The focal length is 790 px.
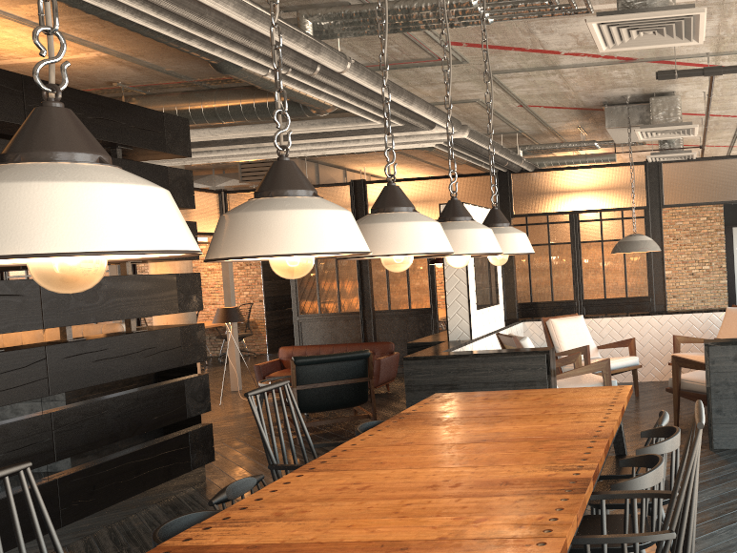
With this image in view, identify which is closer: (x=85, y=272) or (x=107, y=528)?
(x=85, y=272)

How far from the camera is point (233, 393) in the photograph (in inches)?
458

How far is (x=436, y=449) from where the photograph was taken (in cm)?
322

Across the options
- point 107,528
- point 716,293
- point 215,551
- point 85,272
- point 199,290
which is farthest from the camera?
point 716,293

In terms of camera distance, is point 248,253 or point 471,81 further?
point 471,81

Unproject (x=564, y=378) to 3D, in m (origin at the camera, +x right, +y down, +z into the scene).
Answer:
(1.63, 0.87, 6.60)

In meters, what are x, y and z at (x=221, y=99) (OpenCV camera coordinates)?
(-1.06, -1.36, 6.76)

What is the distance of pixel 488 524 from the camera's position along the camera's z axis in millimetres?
2203

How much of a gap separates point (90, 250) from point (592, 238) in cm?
1036

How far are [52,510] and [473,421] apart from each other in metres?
2.77

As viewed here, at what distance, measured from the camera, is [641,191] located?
968 cm

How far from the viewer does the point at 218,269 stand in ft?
57.4

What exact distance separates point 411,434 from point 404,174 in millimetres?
10411

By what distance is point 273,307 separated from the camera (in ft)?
57.2

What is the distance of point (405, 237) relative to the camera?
243 centimetres

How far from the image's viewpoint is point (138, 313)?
603cm

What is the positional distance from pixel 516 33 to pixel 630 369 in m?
4.01

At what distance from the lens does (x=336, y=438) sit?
774 cm

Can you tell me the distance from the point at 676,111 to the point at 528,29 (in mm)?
2610

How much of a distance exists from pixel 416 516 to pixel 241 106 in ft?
16.0

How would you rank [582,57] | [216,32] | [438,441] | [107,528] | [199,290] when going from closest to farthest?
[438,441] < [216,32] < [107,528] < [582,57] < [199,290]

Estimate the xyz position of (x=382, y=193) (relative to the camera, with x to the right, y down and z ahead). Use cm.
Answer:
(5, -26, 257)
